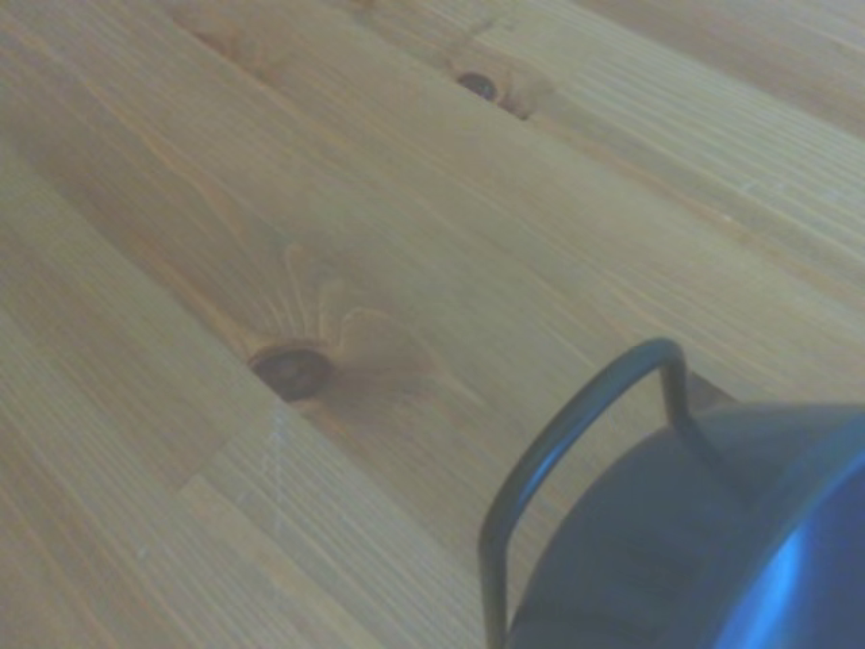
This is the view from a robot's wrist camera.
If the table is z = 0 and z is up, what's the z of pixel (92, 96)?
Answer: It's 0.0 cm up.
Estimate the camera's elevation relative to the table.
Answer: It's 24.9 cm up.
